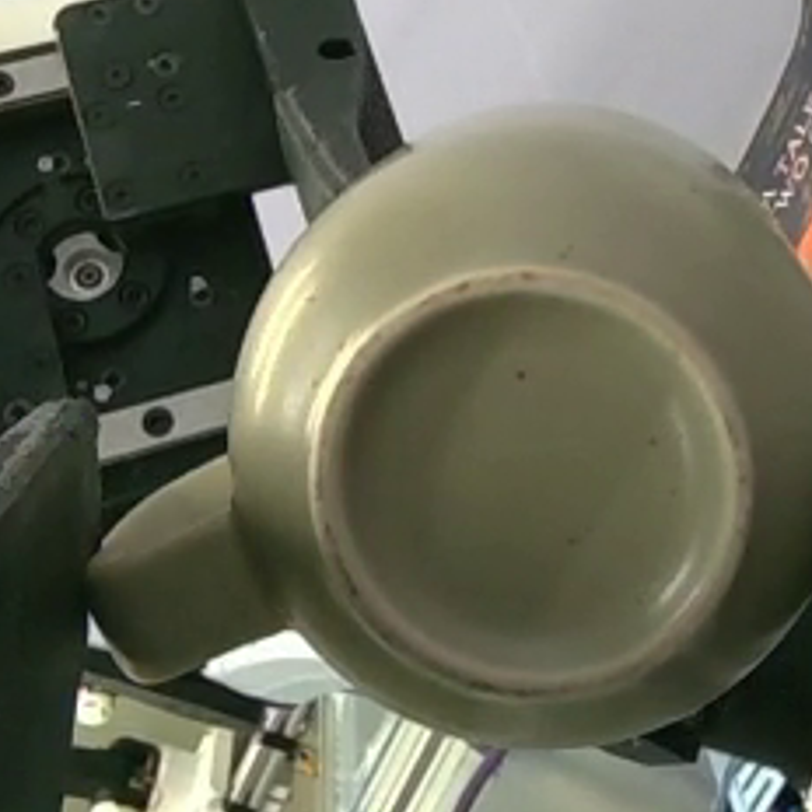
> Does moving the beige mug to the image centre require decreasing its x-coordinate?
yes
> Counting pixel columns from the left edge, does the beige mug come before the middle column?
no
